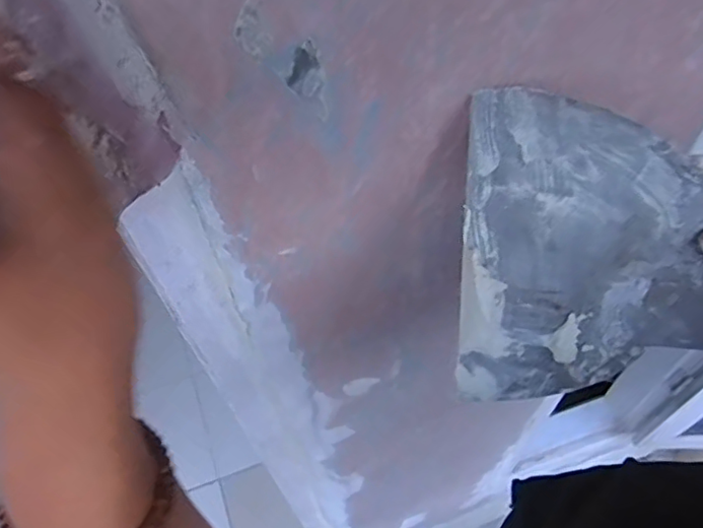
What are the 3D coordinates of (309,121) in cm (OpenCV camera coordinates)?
(-2.3, -7.8, 33.1)

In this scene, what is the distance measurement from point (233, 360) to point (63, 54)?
0.355m

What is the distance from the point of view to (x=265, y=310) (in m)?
0.464

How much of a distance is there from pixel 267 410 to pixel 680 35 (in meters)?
0.487

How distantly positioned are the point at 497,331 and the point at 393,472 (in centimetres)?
69.3

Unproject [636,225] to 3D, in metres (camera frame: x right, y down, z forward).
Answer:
(0.170, -0.022, 0.358)

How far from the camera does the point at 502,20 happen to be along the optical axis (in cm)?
32.2

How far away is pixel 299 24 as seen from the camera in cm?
28.2

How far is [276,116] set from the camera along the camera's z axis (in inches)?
12.59

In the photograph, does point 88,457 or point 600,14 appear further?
point 600,14

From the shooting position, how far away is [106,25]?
0.222 m

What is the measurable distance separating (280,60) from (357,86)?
0.048 m

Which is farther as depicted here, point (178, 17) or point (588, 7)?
point (588, 7)

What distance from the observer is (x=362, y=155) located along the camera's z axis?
0.368 m

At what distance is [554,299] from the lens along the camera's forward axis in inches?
14.54

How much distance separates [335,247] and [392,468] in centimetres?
66.3

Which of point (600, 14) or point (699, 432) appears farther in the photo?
point (699, 432)

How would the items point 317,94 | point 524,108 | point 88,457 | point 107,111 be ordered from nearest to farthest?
point 88,457 < point 107,111 < point 317,94 < point 524,108

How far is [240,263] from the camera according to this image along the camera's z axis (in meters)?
0.414

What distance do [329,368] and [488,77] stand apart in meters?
0.342

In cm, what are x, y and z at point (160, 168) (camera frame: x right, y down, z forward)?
(-8.2, -4.1, 25.7)

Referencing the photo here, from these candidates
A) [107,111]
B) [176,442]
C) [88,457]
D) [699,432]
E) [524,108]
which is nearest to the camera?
[88,457]

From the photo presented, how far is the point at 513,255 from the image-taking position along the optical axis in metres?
0.369
